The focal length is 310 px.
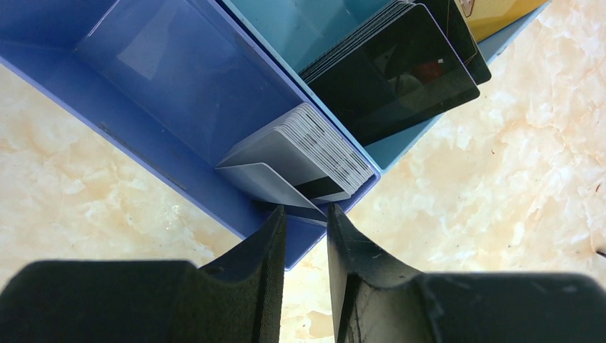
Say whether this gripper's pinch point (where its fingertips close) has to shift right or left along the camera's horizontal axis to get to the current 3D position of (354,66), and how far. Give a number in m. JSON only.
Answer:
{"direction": "right", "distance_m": 0.024}

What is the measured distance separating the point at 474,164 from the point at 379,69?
0.547 feet

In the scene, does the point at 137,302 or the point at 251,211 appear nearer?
the point at 137,302

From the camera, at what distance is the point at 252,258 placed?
0.084 metres

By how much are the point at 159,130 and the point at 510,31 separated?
20.7 centimetres

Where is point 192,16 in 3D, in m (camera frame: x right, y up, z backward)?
(-0.069, 0.093, -0.184)

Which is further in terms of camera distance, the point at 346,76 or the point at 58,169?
the point at 58,169

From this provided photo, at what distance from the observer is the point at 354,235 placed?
0.105m

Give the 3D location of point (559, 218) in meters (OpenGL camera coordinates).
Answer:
(0.262, -0.049, -0.317)

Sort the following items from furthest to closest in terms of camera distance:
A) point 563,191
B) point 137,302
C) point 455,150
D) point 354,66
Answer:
point 563,191, point 455,150, point 354,66, point 137,302

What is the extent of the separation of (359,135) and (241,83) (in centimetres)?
8.3

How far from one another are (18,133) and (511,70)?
13.98 inches

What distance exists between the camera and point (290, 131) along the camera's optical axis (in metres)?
0.145

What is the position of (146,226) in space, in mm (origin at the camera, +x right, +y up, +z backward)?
(-113, -38, -214)

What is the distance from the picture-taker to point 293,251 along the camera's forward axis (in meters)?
0.171

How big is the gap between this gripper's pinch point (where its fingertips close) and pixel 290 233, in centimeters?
3.7

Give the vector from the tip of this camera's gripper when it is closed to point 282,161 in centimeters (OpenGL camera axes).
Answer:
(-1.3, 2.5, -1.0)

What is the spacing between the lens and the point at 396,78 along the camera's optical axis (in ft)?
0.511

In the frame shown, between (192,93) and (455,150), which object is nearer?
(192,93)

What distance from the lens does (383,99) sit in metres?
0.168

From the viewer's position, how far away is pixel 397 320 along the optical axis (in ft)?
0.149

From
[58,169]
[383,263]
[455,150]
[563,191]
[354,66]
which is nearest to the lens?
[383,263]

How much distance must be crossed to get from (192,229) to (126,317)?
205 mm

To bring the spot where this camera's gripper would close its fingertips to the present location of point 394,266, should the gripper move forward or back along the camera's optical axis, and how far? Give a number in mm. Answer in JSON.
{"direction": "back", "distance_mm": 71}

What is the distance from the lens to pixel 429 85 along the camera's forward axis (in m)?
0.152

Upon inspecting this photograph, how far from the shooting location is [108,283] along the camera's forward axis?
33mm

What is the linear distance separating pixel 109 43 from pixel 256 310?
18.4 cm
